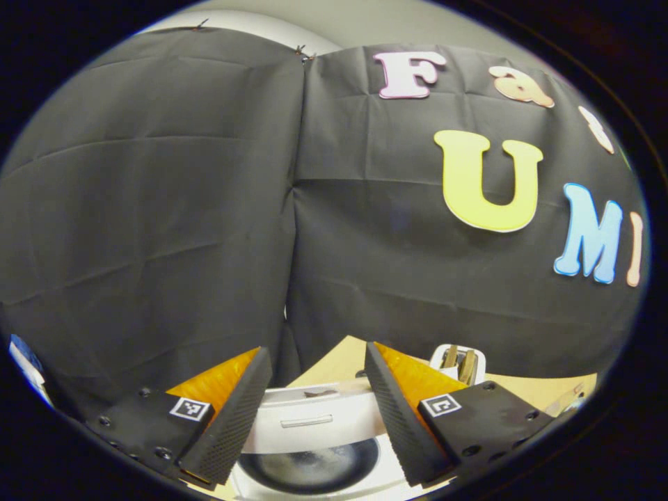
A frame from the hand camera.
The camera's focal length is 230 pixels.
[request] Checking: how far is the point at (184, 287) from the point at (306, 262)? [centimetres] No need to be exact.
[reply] ~42 cm.
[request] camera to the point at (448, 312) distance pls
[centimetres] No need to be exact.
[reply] ~56 cm.
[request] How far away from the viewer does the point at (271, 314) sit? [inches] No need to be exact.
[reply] ~29 in.
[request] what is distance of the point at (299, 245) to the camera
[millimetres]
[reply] ~767 mm.
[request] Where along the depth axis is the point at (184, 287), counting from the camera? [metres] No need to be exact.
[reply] ~0.51 m.
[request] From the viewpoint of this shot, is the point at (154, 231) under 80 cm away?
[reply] Yes.
